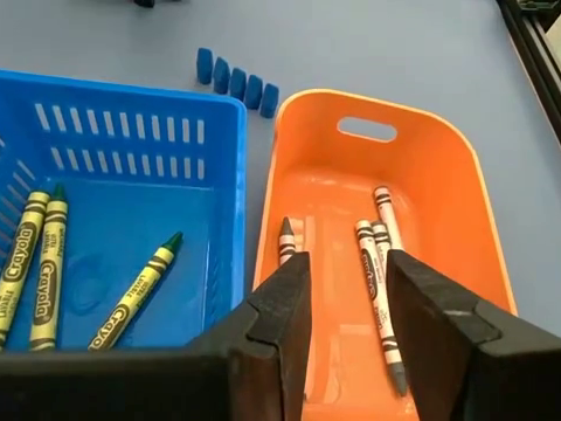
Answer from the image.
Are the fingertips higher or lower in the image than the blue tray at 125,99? lower
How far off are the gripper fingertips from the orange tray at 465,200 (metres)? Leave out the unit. 0.108
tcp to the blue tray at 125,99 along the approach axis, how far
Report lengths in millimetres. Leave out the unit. 81
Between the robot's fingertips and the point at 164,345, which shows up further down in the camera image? the point at 164,345
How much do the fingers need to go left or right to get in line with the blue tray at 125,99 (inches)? 3.7 left
